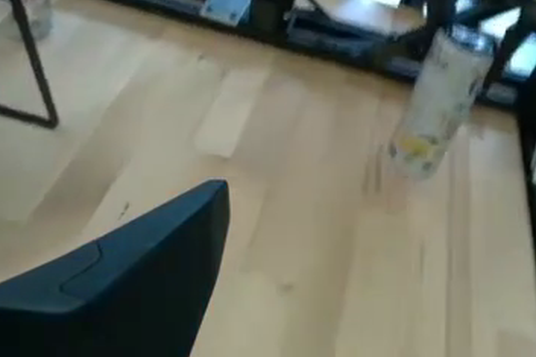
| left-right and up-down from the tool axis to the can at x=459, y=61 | Right: 9.2 cm, then down: 4.7 cm |
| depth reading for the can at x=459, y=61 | 42.7 cm |
